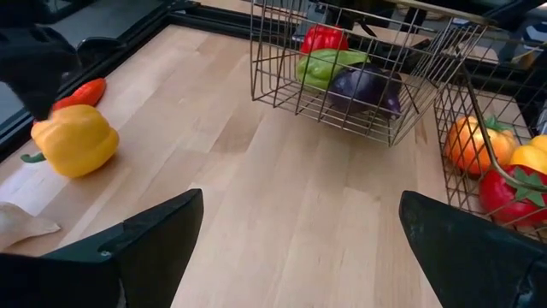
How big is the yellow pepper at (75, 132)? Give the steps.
Real size ≈ 8.4 cm
Opposite edges: (61, 174), (85, 106)
Size in pixels = sqrt((85 - 61)^2 + (174 - 106)^2) = 72 px
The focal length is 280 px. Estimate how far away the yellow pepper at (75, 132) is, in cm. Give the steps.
Distance = focal length * real size / size in pixels = 280 * 8.4 / 72 = 32.7 cm
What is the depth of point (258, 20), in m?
0.59
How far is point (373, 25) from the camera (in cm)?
63.1
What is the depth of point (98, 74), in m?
0.46
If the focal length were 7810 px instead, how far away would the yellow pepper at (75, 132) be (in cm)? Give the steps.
Distance = focal length * real size / size in pixels = 7810 * 8.4 / 72 = 911.2 cm
